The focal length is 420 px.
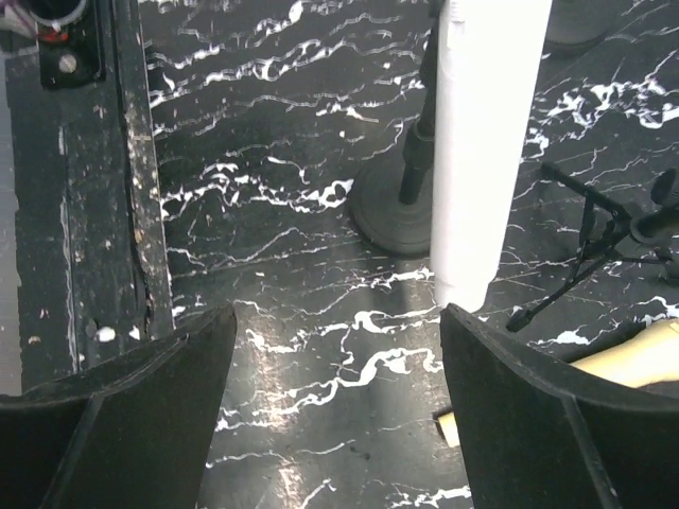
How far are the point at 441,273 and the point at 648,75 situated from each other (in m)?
0.396

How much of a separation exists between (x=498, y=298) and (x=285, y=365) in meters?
0.204

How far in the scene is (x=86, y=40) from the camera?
462mm

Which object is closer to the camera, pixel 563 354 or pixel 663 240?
pixel 663 240

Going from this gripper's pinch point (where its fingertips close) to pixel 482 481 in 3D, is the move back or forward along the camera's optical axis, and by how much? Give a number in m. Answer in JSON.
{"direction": "back", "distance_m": 0.043}

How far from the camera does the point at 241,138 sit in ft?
1.411

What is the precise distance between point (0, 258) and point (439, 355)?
44.8 cm

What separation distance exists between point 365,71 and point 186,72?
0.641 feet

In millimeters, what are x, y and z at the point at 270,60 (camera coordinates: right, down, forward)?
(-76, -213, 446)

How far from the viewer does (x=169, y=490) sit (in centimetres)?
9.2

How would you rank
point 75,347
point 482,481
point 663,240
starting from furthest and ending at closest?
point 75,347, point 663,240, point 482,481

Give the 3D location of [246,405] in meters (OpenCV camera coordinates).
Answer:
(-0.085, 0.133, 0.376)

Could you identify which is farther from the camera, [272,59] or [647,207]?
[272,59]

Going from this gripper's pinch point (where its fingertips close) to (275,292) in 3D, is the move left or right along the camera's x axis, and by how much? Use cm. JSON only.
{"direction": "left", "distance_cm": 6.0}

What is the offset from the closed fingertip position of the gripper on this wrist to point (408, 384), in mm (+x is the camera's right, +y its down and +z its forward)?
(63, 92, 221)

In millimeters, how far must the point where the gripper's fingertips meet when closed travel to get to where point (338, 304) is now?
241

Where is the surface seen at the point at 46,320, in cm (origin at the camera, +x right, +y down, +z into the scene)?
(-28.8, 6.1, 40.4)

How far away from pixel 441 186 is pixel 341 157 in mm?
264

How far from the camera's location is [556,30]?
0.415m

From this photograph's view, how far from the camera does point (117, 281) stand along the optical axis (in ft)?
1.349

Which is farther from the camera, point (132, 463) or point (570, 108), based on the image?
point (570, 108)

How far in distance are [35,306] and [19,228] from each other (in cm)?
8.6

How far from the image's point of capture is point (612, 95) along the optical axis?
1.354ft

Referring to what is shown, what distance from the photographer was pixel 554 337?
0.370 metres

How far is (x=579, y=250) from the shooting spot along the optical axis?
1.193 feet

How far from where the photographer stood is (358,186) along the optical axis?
0.407 meters

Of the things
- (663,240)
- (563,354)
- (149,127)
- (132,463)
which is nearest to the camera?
(132,463)
